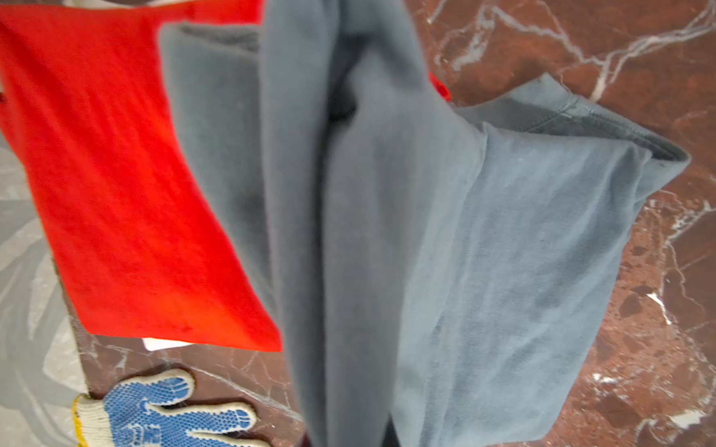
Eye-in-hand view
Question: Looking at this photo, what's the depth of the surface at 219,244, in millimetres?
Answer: I'd say 172 millimetres.

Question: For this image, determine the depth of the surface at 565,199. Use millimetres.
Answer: Approximately 176 millimetres.

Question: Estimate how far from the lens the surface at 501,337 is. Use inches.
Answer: It's 7.8 inches away.

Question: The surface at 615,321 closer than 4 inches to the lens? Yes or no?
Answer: No.

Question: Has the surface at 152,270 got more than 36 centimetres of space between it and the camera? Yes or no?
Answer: No.

